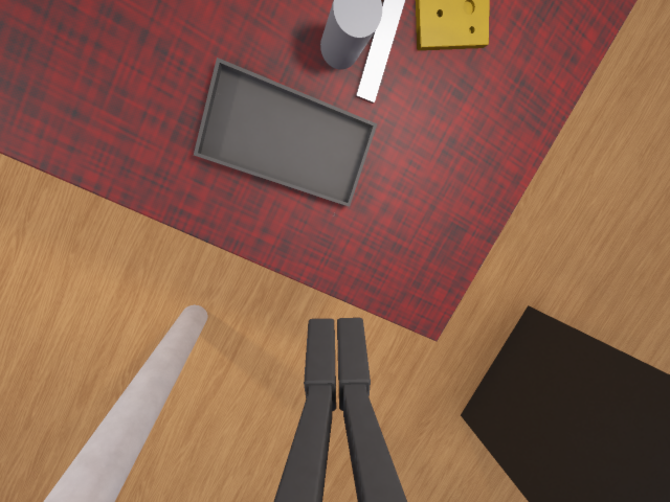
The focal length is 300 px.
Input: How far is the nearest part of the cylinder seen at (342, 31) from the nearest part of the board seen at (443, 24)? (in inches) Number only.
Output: 2
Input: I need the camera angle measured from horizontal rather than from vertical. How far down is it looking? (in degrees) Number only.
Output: 73
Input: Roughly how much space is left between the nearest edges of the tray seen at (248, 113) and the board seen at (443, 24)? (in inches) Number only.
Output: 3
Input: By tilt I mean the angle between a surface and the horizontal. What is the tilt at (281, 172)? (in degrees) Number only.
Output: 0
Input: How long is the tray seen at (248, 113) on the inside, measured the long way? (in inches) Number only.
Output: 6
